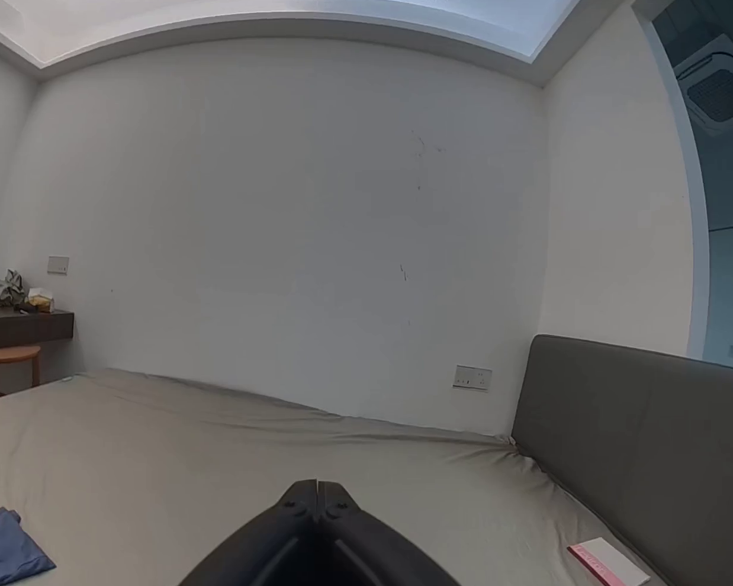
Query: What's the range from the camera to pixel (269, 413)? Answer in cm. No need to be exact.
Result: 121 cm
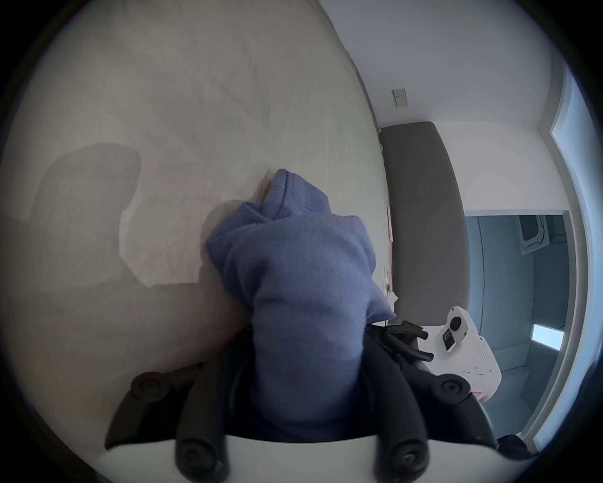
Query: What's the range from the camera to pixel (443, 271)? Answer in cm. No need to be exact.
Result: 78 cm
